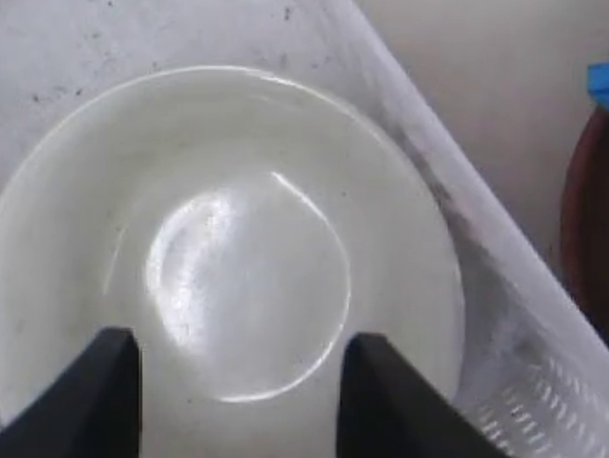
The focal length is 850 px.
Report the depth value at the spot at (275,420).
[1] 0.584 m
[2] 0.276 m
2
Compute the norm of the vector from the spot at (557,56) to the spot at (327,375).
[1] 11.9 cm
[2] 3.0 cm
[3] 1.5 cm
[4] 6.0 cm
1
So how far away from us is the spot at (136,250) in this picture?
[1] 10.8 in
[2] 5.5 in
1
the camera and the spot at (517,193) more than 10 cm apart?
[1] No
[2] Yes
2
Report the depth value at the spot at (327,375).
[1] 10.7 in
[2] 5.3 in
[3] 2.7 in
1
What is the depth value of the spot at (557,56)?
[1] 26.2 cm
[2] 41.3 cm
1
